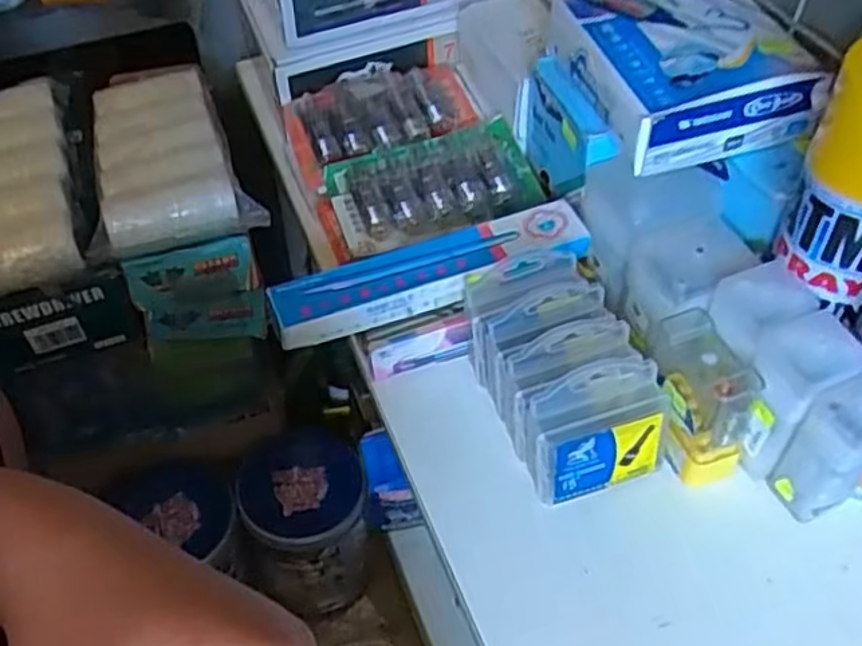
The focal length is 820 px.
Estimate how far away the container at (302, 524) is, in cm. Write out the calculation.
Edge pixels: (308, 430), (308, 620)
Physical size: about 17.6 cm
Size in the image = 620 - 430 = 190 px
Distance = focal length * physical size / size in the image = 820 * 17.6 / 190 = 76.0 cm
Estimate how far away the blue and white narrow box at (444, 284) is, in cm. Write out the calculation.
Edge pixels: (274, 323), (586, 229)
Physical size: about 20.6 cm
Size in the image = sqrt((586 - 274)^2 + (323 - 229)^2) = 326 px
Distance = focal length * physical size / size in the image = 820 * 20.6 / 326 = 51.8 cm
